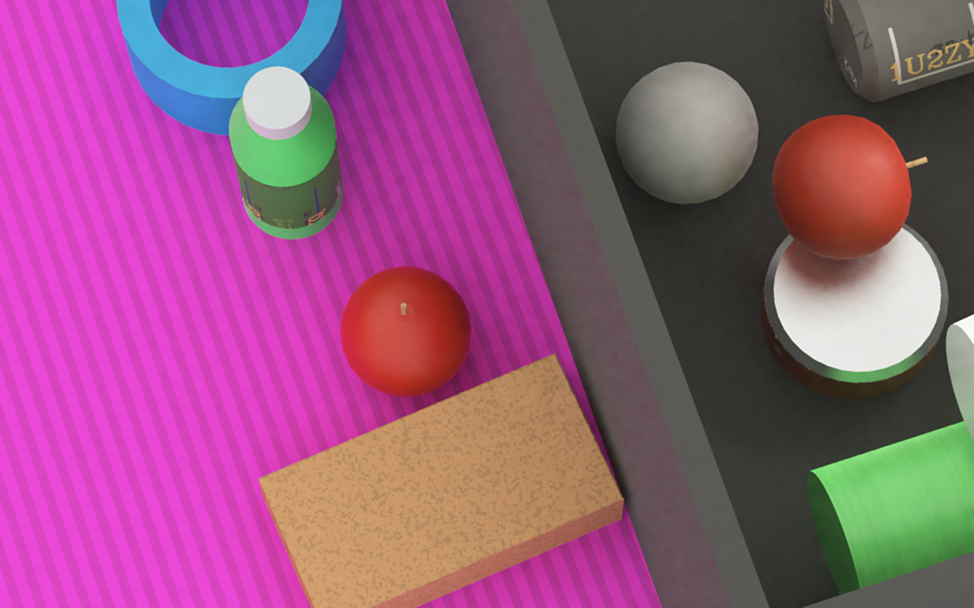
**Question:** What depth does the camera see the can at (x=854, y=315) at (feet)? Digits only.
**Answer:** 5.1

**Question:** What depth does the camera see the ball at (x=686, y=133) at (feet)? Digits only.
**Answer:** 5.1

**Question:** What depth does the camera see the bottle at (x=286, y=154) at (feet)? Digits only.
**Answer:** 5.0

